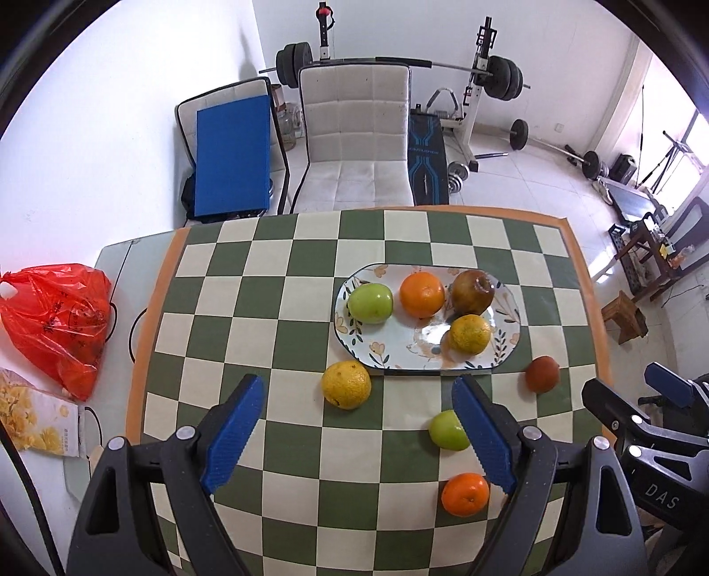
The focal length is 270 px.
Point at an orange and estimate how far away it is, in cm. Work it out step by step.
Position in the image: (422, 294)
Edges: (413, 273), (431, 316)
Size in pixels = sqrt((431 - 413)^2 + (316 - 273)^2) = 47 px
Actual size ≈ 6.3 cm
Depth = focal length * actual size / size in pixels = 270 * 6.3 / 47 = 36.2 cm
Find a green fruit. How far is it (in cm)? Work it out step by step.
Position in the image: (370, 302)
Edges: (347, 303), (393, 303)
Size in pixels = 393 - 347 = 46 px
Actual size ≈ 6.0 cm
Depth = focal length * actual size / size in pixels = 270 * 6.0 / 46 = 35.2 cm
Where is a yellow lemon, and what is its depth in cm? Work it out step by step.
Position in the image: (345, 383)
Edges: (323, 392), (369, 378)
Size in pixels = sqrt((369 - 323)^2 + (392 - 378)^2) = 48 px
Actual size ≈ 5.8 cm
Depth = focal length * actual size / size in pixels = 270 * 5.8 / 48 = 32.6 cm
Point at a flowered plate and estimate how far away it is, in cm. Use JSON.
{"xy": [407, 343], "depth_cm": 37.5}
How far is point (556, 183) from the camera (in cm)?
161.1
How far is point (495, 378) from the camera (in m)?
0.35
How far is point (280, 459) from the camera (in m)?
0.32
